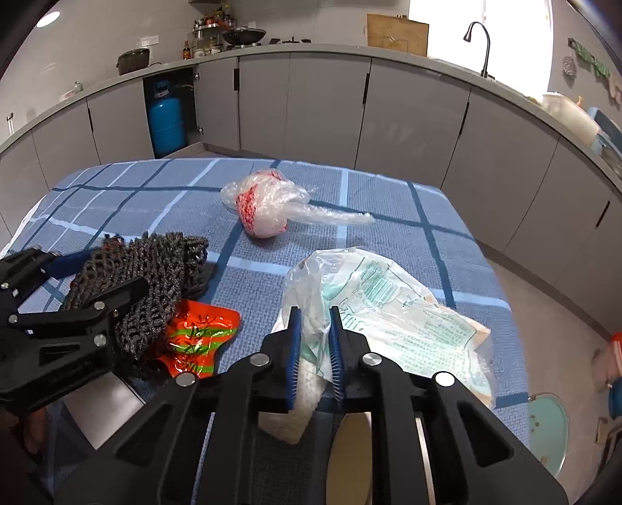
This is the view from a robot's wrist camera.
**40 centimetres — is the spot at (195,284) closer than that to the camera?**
Yes

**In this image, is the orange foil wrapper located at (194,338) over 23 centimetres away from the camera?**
No

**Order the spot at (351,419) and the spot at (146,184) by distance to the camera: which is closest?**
spot at (351,419)

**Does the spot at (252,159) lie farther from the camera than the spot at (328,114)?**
No

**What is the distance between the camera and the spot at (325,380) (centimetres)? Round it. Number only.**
13

